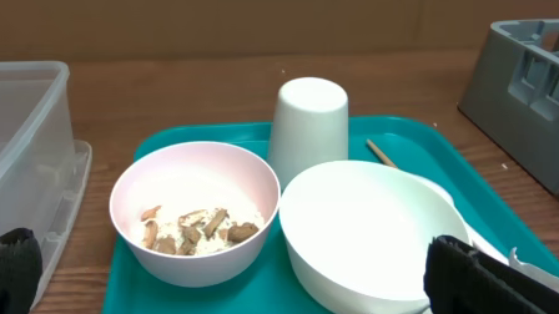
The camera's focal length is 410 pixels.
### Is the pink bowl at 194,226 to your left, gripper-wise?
Yes.

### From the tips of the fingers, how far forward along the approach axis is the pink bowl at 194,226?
15.0 cm.

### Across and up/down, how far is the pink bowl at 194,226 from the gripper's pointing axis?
Left by 2.8 cm and down by 12.9 cm.

